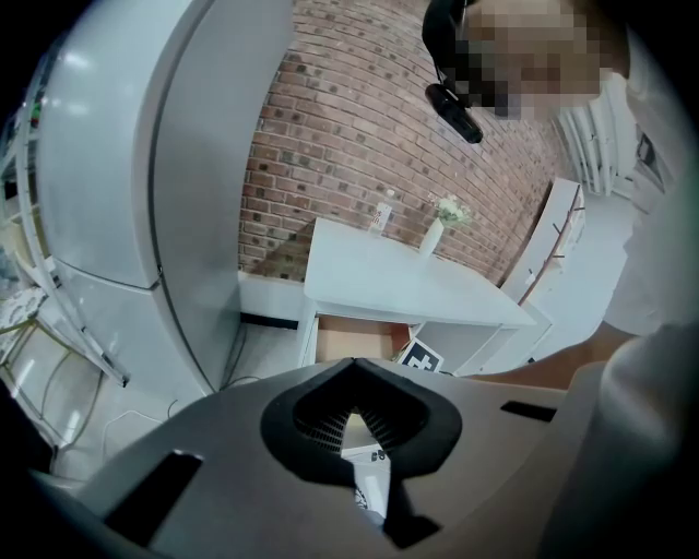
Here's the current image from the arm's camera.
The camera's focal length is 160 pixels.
depth at the brick wall @ (351, 131) ... 573mm
camera depth of the vase ... 756mm
3D dist the spot at (436, 235) to the spot at (453, 339) ... 487mm
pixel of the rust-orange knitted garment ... rust-orange knitted garment not visible
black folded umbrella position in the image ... not in view
the spot at (223, 216) distance to camera ... 470mm
